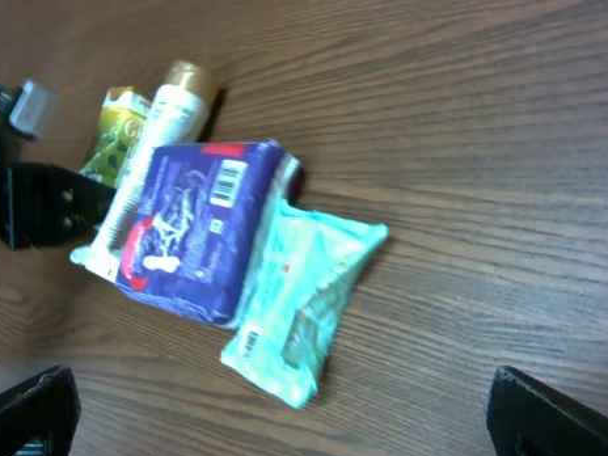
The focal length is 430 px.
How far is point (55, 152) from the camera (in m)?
0.551
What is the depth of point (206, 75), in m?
0.378
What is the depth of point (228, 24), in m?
0.420
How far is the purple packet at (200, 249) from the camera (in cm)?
29.9
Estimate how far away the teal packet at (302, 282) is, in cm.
28.1
